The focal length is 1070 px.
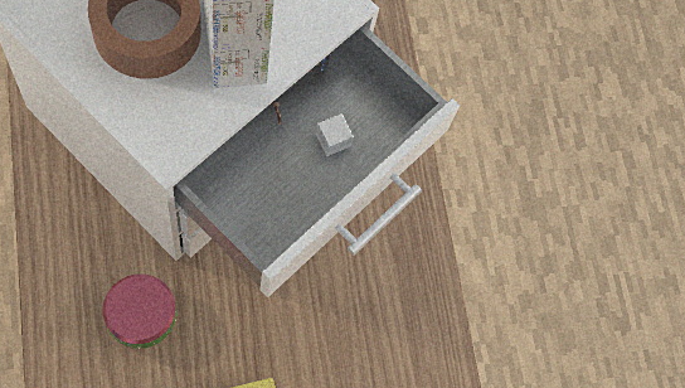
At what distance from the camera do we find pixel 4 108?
2085 millimetres

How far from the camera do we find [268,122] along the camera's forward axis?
1.21 meters

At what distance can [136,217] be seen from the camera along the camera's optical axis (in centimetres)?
131.9

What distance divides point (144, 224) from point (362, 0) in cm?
39.1

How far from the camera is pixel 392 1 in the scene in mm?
1479

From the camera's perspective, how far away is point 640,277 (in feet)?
6.90

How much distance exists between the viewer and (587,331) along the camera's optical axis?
6.742 ft

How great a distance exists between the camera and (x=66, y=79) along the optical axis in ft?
3.64

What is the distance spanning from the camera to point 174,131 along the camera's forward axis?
110.3 cm

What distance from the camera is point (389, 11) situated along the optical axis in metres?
1.47

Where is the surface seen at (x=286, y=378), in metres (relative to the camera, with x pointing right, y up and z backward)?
(-0.067, -0.222, -1.286)

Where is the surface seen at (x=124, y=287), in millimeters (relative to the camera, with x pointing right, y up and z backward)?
(-259, -111, -1268)

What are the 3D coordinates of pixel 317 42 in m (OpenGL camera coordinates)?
(-0.027, 0.165, -1.156)
